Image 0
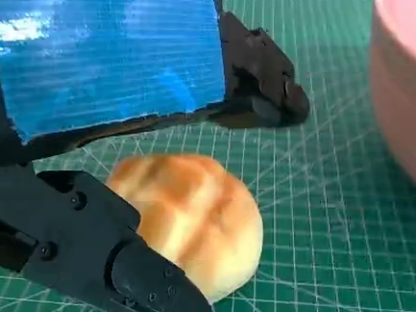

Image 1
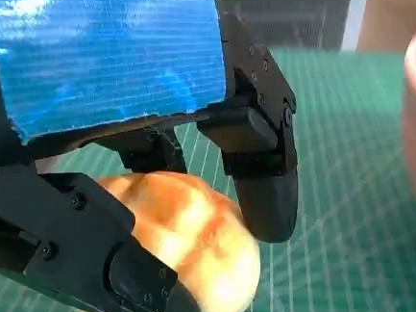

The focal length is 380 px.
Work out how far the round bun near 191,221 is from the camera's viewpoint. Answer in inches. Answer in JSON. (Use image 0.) {"estimate_in": 5.8}
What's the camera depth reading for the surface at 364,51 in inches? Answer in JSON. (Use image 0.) {"estimate_in": 12.5}
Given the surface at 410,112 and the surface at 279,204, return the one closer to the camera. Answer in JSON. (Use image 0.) {"estimate": "surface at 410,112"}
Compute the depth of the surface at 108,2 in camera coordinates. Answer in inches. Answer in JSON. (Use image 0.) {"estimate_in": 2.4}
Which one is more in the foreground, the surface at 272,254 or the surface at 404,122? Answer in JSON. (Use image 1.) {"estimate": "surface at 404,122"}
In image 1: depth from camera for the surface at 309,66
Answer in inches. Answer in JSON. {"estimate_in": 15.8}
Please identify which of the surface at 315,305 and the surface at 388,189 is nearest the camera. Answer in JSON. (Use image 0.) {"estimate": "surface at 315,305"}
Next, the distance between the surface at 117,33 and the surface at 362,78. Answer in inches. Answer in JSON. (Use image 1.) {"estimate_in": 14.1}
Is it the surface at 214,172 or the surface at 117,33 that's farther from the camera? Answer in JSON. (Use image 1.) {"estimate": "surface at 214,172"}
